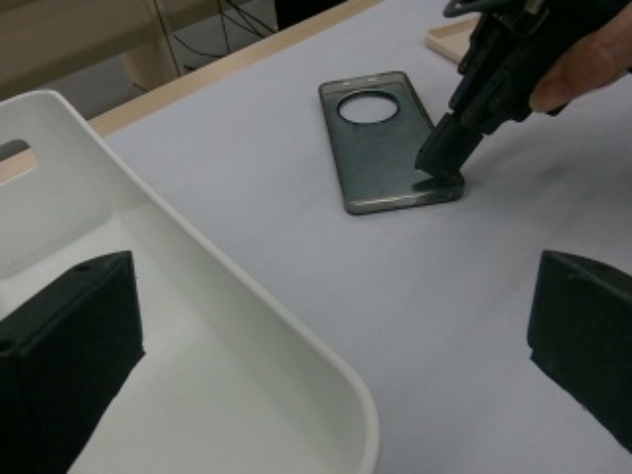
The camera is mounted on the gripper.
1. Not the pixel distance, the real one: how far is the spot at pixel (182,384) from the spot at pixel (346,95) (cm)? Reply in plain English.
The distance from the spot at pixel (182,384) to the spot at pixel (346,95) is 28.6 cm.
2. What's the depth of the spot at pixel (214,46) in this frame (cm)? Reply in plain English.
From the look of it, the spot at pixel (214,46) is 224.0 cm from the camera.
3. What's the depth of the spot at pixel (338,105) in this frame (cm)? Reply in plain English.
The z-distance from the camera to the spot at pixel (338,105) is 37.9 cm.
